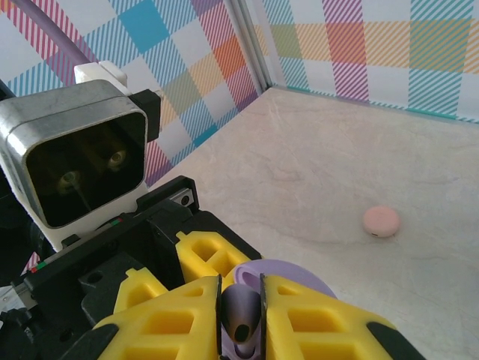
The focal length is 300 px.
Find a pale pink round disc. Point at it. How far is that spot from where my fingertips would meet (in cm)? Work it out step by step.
Where the fingertips would meet: at (240, 292), depth ≈ 9.3 cm
Pale pink round disc: at (382, 220), depth ≈ 43.0 cm
Forward = object depth − fingertip depth = 43.0 − 9.3 = 33.7 cm
Right of the fingertips ≈ 21.3 cm
Down from the fingertips ≈ 2.3 cm
Distance = √(forward² + right² + down²) = √(33.7² + 21.3² + 2.3²) = 39.9 cm
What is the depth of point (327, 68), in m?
0.699
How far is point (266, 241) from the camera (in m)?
0.499
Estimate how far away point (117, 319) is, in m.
0.065
